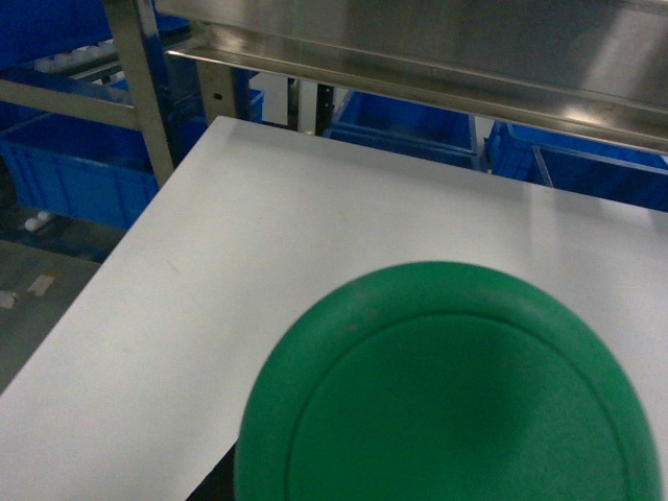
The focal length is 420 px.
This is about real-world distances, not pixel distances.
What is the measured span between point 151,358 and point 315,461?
0.248m

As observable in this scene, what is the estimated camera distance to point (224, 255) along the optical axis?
1.132ft

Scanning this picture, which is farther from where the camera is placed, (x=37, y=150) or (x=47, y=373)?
(x=37, y=150)

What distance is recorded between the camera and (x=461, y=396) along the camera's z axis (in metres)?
0.069

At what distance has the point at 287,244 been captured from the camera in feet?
1.173

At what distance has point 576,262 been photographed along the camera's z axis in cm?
38.2

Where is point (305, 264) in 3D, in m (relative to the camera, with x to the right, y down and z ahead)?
(-0.029, 0.004, 0.346)

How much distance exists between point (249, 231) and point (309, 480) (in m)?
0.311

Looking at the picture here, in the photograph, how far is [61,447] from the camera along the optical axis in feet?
0.788

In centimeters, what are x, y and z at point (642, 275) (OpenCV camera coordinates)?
(27.7, 1.5, 38.0)

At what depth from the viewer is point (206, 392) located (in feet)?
0.881

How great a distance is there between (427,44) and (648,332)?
29.6 cm

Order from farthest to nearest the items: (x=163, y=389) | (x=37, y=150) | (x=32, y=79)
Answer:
1. (x=37, y=150)
2. (x=32, y=79)
3. (x=163, y=389)

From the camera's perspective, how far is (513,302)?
0.245 ft

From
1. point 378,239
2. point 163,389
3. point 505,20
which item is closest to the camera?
point 163,389

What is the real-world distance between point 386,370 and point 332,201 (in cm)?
33.3

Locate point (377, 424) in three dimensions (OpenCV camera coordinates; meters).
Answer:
(0.006, 0.027, 0.069)

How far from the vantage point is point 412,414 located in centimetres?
6.9

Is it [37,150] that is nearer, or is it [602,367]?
[602,367]

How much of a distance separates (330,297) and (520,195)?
1.341ft

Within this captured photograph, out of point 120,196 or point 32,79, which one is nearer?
point 32,79

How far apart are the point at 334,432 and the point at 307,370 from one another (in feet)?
0.037

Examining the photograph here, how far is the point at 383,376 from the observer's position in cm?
7.1
